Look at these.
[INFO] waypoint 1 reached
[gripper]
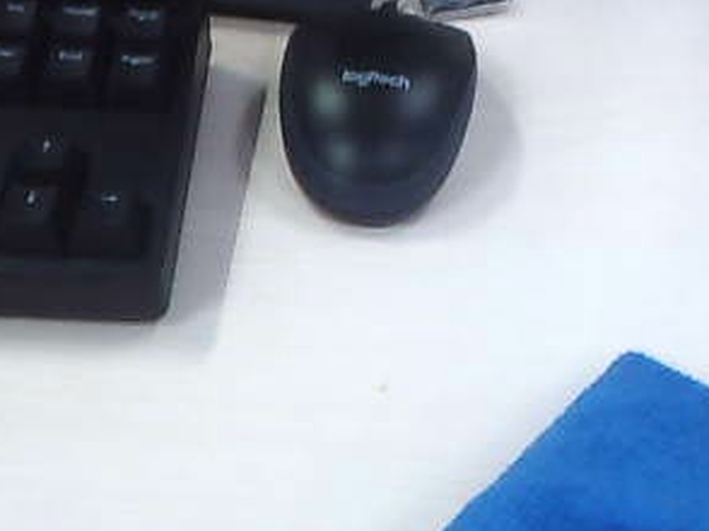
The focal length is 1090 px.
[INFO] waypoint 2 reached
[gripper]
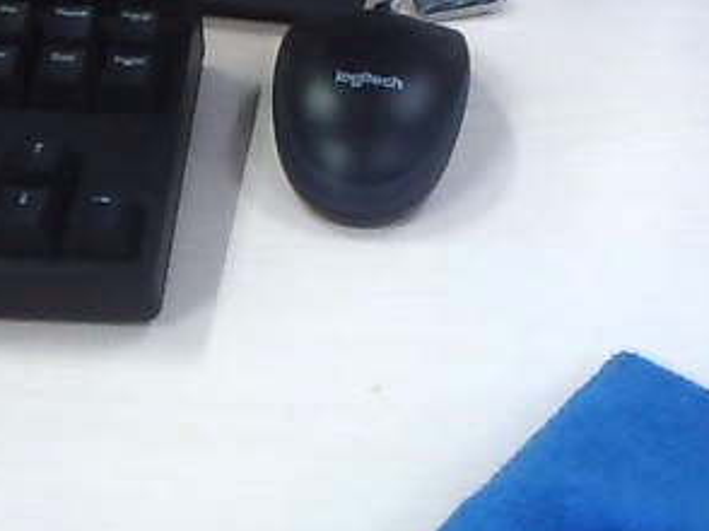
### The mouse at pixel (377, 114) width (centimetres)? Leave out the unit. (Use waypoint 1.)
5.7

